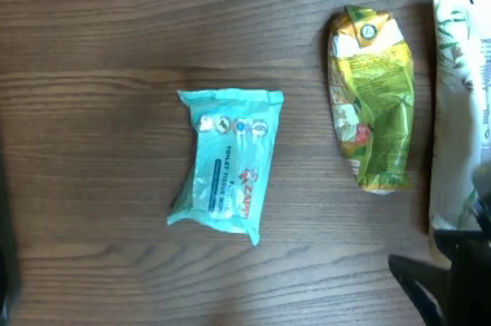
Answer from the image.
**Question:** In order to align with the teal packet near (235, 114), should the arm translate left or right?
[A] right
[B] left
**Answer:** [A] right

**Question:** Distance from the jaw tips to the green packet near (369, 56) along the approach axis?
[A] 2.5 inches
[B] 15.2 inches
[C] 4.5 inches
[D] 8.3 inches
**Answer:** [D] 8.3 inches

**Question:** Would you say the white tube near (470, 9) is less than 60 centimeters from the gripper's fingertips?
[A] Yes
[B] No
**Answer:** [A] Yes

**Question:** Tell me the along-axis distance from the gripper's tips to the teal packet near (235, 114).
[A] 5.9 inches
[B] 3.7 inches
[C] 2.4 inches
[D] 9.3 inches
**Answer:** [D] 9.3 inches

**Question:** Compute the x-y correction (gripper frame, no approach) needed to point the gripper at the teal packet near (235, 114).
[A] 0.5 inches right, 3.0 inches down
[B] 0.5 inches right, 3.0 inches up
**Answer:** [A] 0.5 inches right, 3.0 inches down

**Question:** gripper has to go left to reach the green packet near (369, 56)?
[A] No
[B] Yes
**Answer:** [A] No

